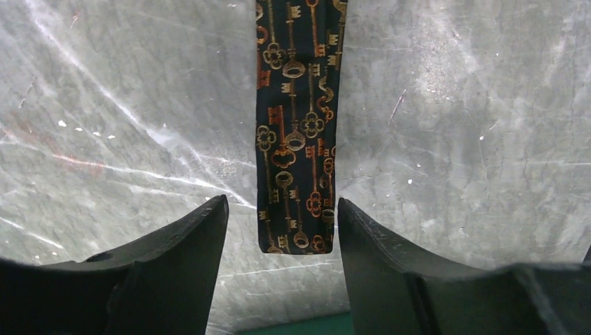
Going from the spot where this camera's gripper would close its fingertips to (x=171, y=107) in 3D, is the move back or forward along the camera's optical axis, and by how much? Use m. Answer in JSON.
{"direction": "forward", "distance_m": 0.019}

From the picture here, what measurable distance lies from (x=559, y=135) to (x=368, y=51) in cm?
11.5

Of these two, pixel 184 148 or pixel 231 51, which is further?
pixel 184 148

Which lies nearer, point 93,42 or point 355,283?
point 355,283

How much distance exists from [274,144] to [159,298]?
0.291 feet

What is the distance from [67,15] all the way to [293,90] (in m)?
0.121

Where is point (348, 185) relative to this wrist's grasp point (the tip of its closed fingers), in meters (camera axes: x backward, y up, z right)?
(-0.034, 0.008, 0.039)

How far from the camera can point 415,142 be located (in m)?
0.168

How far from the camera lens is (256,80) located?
0.159 m

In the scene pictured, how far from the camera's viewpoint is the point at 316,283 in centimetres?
22.2

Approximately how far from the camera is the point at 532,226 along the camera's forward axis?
18.8cm

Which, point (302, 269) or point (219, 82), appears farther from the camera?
point (302, 269)

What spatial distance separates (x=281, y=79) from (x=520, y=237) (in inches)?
7.16

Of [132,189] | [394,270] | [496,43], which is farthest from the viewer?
[132,189]

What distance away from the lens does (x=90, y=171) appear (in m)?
0.191

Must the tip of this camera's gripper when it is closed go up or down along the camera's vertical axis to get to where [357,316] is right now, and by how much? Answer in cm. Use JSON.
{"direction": "down", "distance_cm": 3.4}

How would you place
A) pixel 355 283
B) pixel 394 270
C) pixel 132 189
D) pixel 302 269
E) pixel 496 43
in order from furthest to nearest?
pixel 302 269
pixel 132 189
pixel 496 43
pixel 355 283
pixel 394 270

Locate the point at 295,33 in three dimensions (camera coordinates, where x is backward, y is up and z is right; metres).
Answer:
(-0.141, 0.064, 0.001)

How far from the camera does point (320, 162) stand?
0.485 ft

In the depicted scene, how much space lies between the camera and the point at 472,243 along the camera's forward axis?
7.76 inches

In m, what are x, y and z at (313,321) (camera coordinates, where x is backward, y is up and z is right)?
(-0.235, -0.119, 0.015)

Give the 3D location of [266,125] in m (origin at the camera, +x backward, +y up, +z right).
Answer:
(-0.147, 0.021, -0.014)

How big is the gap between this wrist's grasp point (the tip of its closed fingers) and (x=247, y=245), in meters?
0.075

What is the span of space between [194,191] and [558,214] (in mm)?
228

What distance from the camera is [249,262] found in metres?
0.217

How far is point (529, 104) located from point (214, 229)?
0.169m

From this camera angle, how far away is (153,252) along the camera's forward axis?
7.9cm
